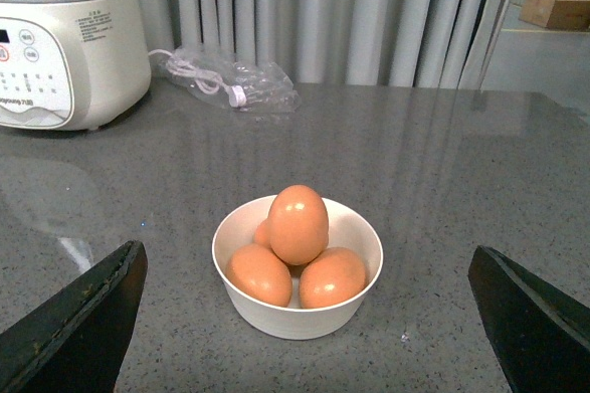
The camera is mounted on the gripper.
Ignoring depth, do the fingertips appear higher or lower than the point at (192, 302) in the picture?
higher
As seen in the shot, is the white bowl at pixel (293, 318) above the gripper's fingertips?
no
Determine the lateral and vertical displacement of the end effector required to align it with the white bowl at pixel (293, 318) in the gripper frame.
right: 7 millimetres, down: 131 millimetres
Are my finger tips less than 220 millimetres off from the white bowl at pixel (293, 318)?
yes
